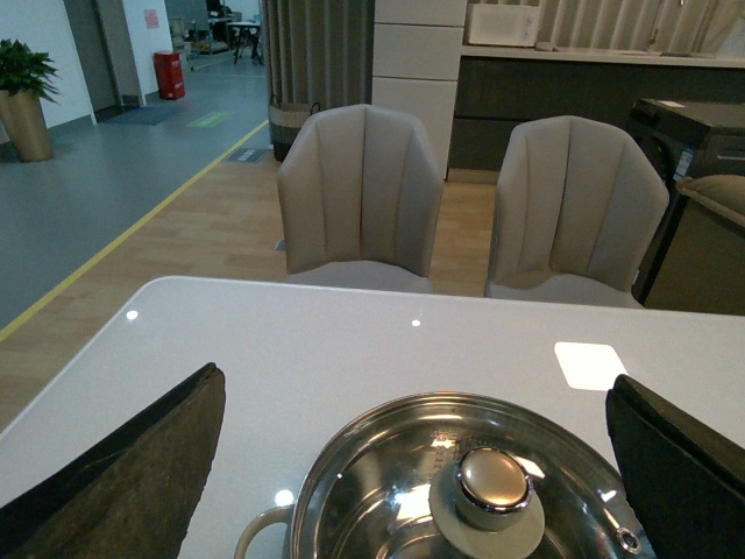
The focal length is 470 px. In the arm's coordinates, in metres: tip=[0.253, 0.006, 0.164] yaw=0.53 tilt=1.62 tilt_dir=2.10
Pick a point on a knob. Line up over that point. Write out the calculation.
Knob: at (491, 482)
Going straight down, the gripper lands: below the image
Error right in the image: about 0.064 m
Error up in the image: about 0.100 m
Image right, in the arm's axes = (cos(yaw), sin(yaw)) = (cos(0.53), sin(0.53)) = (0.863, 0.506)
Image up, in the arm's axes = (-sin(yaw), cos(yaw)) = (-0.506, 0.863)
Move = error right * image right + error up * image up = 0.064 * (0.863, 0.506) + 0.100 * (-0.506, 0.863) = (0.005, 0.119) m
Goal = tip + move = (0.253, 0.006) + (0.005, 0.119) = (0.258, 0.125) m
Distance to move = sqrt(0.005^2 + 0.119^2) = 0.119 m
Already lined up (within 0.02 m)? 0.119 >= 0.02, so no
